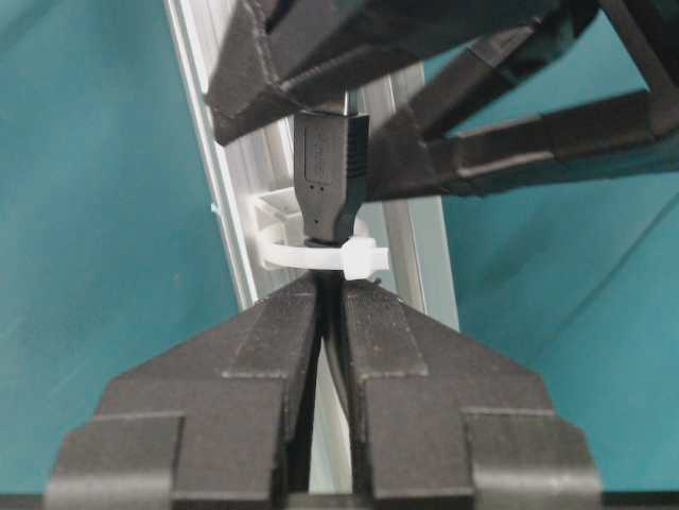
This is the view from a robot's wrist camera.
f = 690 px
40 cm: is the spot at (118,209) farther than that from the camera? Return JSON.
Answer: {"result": false}
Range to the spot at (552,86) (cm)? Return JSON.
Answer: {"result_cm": 23.3}
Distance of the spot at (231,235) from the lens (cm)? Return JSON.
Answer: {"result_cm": 19.7}
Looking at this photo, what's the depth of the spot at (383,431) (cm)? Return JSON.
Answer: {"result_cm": 7.5}
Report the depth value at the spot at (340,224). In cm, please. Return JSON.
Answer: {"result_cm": 15.3}
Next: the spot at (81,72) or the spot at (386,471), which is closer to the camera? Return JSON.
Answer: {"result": "spot at (386,471)"}
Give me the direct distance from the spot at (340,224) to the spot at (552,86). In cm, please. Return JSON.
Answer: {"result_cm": 11.9}
